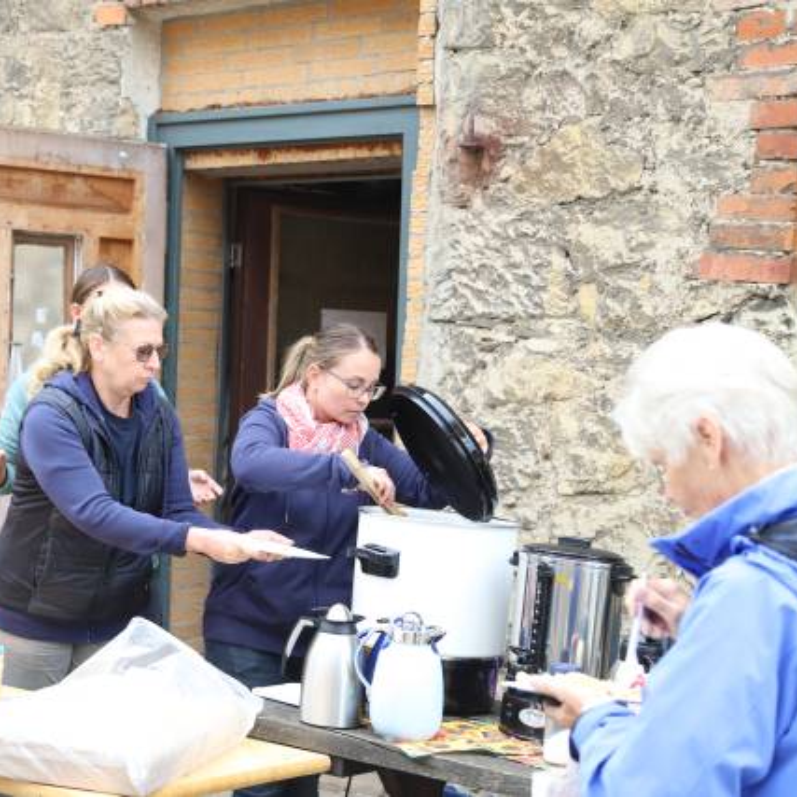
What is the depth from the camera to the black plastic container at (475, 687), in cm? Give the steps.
Opposite edges: (472, 658), (472, 716)
Actual span parallel to the image plane ~ 13.3 cm
Span in pixels = 716 - 658 = 58 px
Focal length ~ 1570 px
Depth = focal length * actual span / span in pixels = 1570 * 13.3 / 58 = 360.0 cm
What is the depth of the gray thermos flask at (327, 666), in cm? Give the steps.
Opposite edges: (332, 605), (339, 730)
Actual span parallel to the image plane ~ 27.4 cm
Span in pixels = sqrt((339 - 332)**2 + (730 - 605)**2) = 125 px
Depth = focal length * actual span / span in pixels = 1570 * 27.4 / 125 = 344.1 cm
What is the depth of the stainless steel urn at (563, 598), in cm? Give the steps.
Opposite edges: (570, 536), (570, 671)
Actual span parallel to the image plane ~ 28.7 cm
Span in pixels = 671 - 536 = 135 px
Depth = focal length * actual span / span in pixels = 1570 * 28.7 / 135 = 333.8 cm
